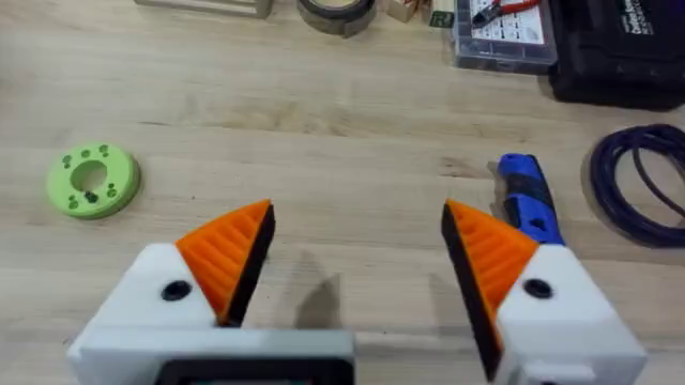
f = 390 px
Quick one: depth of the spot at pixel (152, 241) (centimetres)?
About 42.1 cm.
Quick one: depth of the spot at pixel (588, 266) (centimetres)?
About 43.3 cm.
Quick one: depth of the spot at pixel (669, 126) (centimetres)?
About 48.3 cm.
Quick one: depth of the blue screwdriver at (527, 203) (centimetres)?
About 42.2 cm.
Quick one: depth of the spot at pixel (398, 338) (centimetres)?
About 39.5 cm.
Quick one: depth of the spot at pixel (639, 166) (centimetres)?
About 42.0 cm.
